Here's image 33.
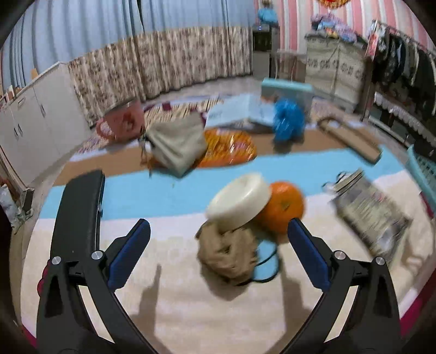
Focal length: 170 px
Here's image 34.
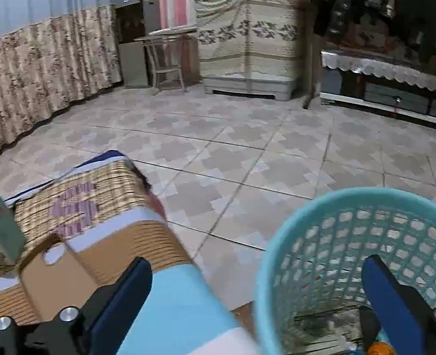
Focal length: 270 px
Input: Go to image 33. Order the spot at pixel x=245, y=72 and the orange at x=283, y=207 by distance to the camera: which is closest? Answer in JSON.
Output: {"result": "orange at x=283, y=207"}
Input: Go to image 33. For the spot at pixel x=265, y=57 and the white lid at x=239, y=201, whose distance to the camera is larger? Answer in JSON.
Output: {"result": "spot at pixel x=265, y=57"}
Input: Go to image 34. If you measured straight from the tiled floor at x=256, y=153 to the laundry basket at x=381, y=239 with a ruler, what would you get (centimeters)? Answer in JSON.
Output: {"result_cm": 106.6}
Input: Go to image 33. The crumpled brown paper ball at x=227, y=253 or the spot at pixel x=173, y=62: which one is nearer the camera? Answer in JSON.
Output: {"result": "crumpled brown paper ball at x=227, y=253"}
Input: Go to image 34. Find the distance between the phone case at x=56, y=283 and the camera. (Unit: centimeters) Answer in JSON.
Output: {"result_cm": 21.2}
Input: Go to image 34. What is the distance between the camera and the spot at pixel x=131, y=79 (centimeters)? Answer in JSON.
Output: {"result_cm": 264.0}
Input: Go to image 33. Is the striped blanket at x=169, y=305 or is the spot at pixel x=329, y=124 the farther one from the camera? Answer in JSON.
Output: {"result": "spot at pixel x=329, y=124"}
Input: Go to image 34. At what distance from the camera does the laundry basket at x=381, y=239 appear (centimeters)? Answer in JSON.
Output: {"result_cm": 26.9}
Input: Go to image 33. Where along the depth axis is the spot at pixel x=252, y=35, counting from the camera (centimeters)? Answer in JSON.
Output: {"result_cm": 209.8}
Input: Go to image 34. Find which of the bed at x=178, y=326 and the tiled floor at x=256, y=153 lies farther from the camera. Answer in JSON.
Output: {"result": "tiled floor"}
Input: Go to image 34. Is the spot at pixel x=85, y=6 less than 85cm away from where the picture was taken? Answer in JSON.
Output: {"result": false}
